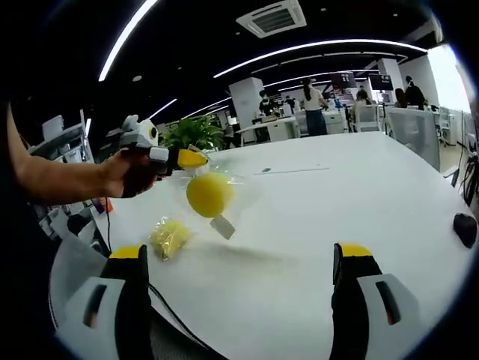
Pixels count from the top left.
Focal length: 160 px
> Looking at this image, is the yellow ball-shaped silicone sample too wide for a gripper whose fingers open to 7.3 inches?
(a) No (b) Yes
a
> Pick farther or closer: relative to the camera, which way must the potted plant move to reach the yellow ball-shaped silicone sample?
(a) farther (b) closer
b
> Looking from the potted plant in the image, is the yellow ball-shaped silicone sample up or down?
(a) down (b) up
a
